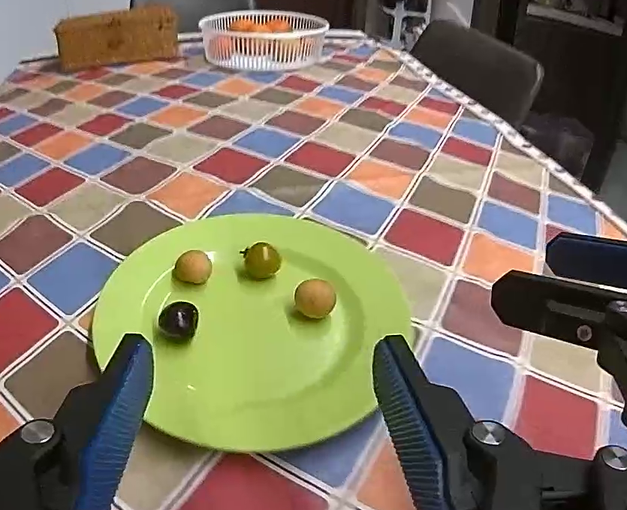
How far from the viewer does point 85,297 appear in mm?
330

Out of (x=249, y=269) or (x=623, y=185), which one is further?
(x=623, y=185)

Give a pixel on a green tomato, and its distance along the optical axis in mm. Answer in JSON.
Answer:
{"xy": [261, 259], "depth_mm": 349}

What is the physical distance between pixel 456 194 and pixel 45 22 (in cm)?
183.3

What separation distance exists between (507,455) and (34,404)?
0.284 m

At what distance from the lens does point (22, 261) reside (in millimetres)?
352

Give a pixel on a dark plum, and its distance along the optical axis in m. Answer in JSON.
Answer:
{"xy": [179, 319], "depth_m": 0.293}

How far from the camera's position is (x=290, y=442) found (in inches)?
9.38

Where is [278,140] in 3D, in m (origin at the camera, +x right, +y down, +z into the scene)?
(-0.043, -0.145, 0.569)

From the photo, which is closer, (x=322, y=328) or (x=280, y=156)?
(x=322, y=328)

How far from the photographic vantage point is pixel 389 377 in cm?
10.8

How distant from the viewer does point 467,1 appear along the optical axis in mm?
1759

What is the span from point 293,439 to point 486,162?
46.5 cm

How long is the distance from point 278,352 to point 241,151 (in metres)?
0.306

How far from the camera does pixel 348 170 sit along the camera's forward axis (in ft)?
1.699

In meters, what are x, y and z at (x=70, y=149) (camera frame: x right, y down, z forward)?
(-0.308, -0.133, 0.521)

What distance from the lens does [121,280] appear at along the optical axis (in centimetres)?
32.3

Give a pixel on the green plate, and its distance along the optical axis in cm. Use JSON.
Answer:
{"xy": [261, 407], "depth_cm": 26.3}

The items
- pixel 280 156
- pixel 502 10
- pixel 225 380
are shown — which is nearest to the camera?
pixel 225 380

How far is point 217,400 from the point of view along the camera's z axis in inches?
10.50
